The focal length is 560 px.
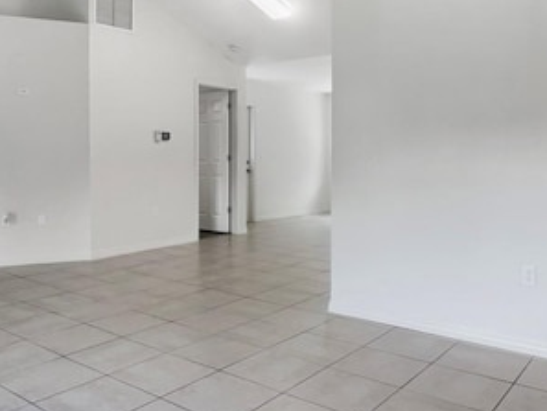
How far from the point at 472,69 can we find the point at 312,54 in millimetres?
4110

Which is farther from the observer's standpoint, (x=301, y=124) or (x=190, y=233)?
(x=301, y=124)

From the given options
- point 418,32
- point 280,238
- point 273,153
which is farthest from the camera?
point 273,153

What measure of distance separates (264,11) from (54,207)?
10.3ft

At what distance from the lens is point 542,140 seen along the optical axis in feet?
11.0

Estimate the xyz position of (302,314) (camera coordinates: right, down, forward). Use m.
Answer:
(0.21, 0.82, 4.10)

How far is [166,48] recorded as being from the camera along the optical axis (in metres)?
6.98

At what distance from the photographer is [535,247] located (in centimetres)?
335

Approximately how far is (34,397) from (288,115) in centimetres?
879

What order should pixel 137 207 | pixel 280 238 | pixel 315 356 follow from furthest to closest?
pixel 280 238 > pixel 137 207 > pixel 315 356

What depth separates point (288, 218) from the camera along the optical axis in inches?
420

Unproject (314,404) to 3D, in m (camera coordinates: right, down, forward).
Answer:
(0.19, 0.93, 2.52)

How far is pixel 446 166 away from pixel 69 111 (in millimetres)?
4097

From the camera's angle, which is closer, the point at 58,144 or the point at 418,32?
the point at 418,32

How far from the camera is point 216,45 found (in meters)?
7.61

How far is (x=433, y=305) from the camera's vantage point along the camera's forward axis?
372cm

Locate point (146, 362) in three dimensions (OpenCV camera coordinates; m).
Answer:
(-0.72, 0.89, 3.03)

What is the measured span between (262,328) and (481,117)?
1.92m

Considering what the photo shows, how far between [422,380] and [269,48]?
551 centimetres

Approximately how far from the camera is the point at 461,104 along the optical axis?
364cm

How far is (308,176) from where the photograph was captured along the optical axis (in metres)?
11.5

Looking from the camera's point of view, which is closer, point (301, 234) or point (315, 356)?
point (315, 356)

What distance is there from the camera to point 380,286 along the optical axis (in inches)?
155
